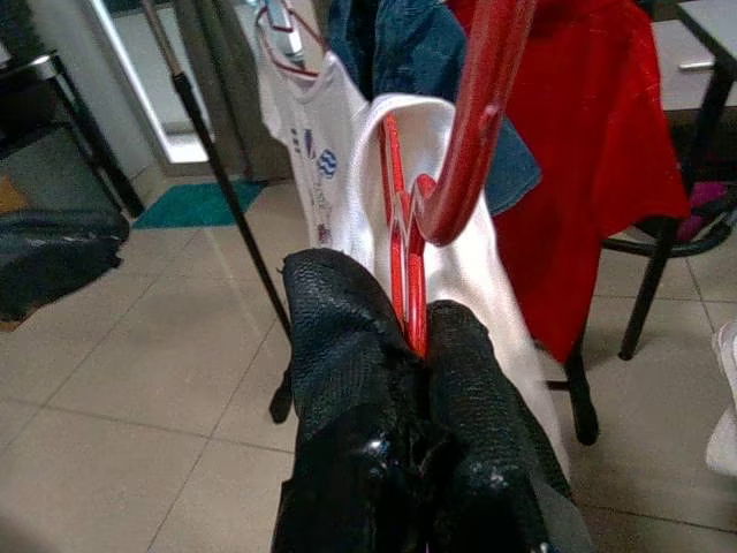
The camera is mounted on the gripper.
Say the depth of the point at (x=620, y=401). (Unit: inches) The depth is 36.2 in.
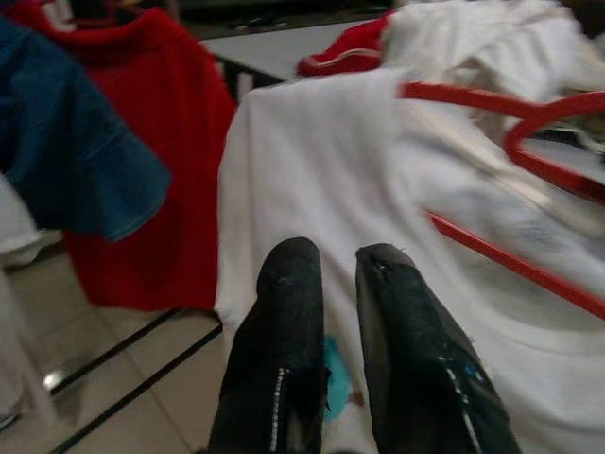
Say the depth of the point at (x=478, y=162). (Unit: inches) The depth is 6.2 in.
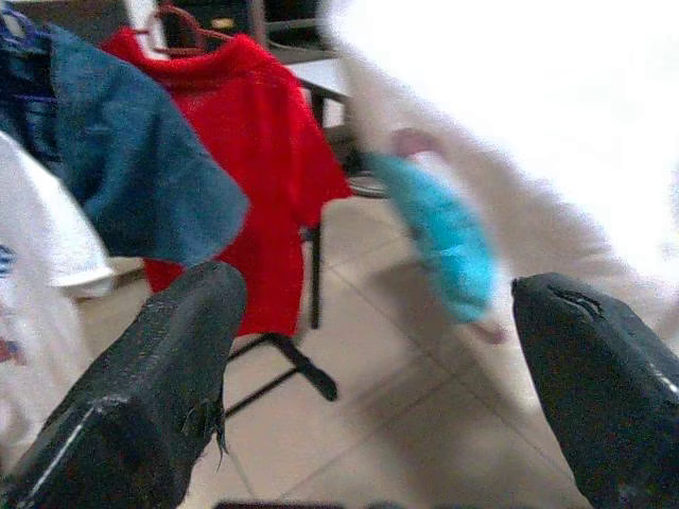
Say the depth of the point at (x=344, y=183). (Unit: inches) The depth is 26.8 in.
